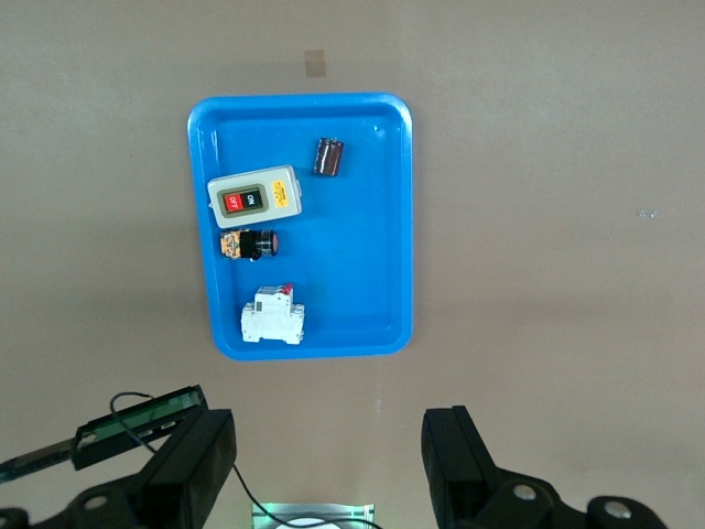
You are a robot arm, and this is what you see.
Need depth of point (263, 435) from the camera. approximately 63.8 centimeters
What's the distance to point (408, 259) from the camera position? approximately 54.7 centimeters
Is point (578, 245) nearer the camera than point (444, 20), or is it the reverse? point (444, 20)
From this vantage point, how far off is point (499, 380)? approximately 62.7 centimeters
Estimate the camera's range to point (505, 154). approximately 54.3 centimeters
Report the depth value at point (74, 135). approximately 51.9 centimeters
